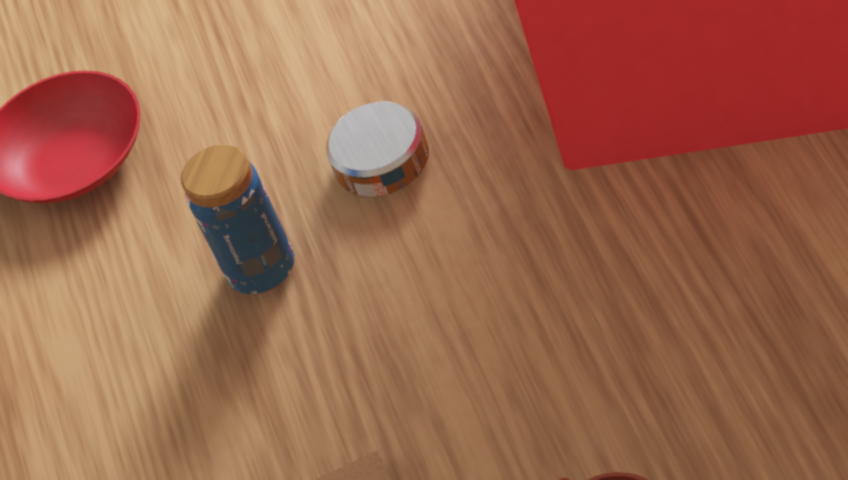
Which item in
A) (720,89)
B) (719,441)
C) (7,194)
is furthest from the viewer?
(7,194)

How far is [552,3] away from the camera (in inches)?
68.92

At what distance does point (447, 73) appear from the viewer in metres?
2.008

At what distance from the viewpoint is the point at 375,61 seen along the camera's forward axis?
6.692 feet

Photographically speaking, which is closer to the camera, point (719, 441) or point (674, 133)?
point (719, 441)

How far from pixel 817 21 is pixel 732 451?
345mm

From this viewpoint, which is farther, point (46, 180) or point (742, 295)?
point (46, 180)

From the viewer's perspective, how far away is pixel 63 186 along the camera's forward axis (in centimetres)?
203.0

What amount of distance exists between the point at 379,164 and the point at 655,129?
0.235 m

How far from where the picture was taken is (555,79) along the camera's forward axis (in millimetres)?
1816

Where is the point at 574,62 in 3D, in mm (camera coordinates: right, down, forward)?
(120, -141, 1801)

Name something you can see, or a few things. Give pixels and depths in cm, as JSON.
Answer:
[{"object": "jar", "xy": [237, 219], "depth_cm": 182.1}, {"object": "can", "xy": [377, 149], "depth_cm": 192.2}]

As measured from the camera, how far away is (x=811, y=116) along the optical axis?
6.055ft

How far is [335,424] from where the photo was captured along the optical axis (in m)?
1.793

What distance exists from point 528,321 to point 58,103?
0.535 meters

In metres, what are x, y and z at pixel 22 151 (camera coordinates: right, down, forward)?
(-0.366, -0.081, 2.065)

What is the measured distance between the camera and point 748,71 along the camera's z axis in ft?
5.925

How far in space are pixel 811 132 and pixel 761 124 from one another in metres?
0.043
